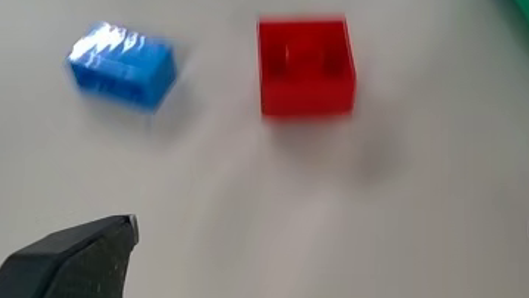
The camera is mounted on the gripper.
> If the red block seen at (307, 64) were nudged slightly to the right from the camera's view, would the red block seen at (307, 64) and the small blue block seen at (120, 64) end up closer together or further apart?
further apart
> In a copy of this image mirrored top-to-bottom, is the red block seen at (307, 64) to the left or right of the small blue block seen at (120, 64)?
right
